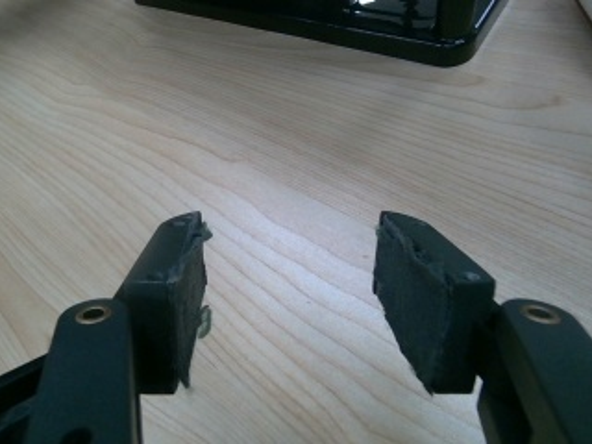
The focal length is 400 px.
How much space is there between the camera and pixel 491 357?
7.3 cm

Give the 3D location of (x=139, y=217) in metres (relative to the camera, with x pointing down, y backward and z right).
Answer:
(-0.002, -0.210, -0.084)

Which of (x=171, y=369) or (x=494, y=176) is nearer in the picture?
(x=171, y=369)

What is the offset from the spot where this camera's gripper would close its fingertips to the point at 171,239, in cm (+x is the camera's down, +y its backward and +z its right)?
(-0.3, 2.9, -2.5)

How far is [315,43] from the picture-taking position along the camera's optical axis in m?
0.24

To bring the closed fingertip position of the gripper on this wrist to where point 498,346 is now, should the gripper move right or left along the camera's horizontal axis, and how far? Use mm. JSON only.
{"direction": "right", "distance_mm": 36}

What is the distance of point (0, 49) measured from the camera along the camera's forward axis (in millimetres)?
340

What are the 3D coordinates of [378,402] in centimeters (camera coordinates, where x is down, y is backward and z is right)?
(6.4, -14.6, 2.9)

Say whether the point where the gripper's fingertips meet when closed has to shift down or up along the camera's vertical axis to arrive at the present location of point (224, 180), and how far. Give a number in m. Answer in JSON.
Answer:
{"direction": "up", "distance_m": 0.028}

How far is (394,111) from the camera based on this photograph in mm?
205

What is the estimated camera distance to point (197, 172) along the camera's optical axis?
21.6 cm

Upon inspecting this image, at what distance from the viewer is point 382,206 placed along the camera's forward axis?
0.18 m

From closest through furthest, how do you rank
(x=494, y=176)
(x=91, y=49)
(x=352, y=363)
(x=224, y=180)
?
(x=352, y=363), (x=494, y=176), (x=224, y=180), (x=91, y=49)

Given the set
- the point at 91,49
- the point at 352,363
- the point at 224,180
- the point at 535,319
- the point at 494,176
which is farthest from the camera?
the point at 91,49

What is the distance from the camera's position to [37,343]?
187 millimetres

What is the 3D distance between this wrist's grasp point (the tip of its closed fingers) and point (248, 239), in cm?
7.9

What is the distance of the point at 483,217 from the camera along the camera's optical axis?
6.67 inches

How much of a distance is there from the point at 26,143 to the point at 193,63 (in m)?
0.13

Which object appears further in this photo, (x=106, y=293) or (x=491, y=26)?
(x=491, y=26)

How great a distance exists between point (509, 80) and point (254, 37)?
150 millimetres

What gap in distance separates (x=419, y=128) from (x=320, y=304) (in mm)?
97

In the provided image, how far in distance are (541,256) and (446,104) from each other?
83 mm

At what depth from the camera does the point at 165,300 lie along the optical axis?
67 mm

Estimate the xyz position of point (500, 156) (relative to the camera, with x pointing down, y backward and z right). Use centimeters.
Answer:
(-2.8, -18.1, 8.7)

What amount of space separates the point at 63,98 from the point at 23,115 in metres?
0.04

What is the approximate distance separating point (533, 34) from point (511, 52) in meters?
0.01

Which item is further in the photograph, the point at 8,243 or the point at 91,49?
the point at 91,49
